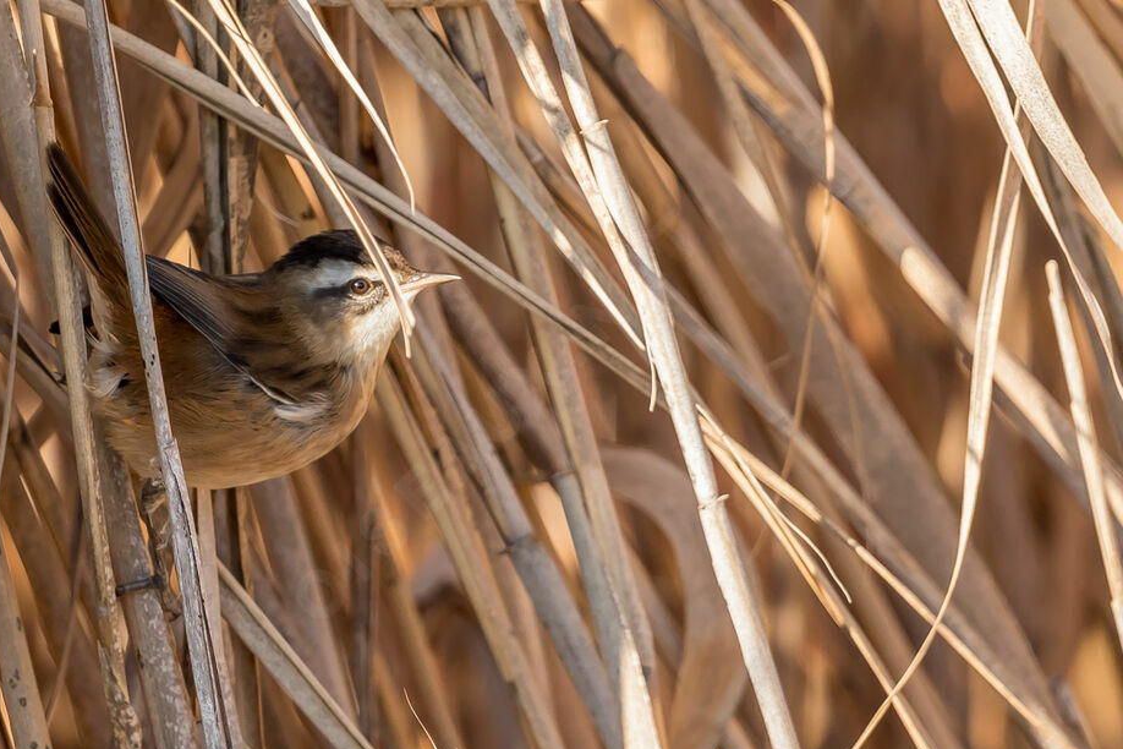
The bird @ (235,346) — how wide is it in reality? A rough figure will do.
approximately 5 centimetres
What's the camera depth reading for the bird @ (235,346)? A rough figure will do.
approximately 30 centimetres
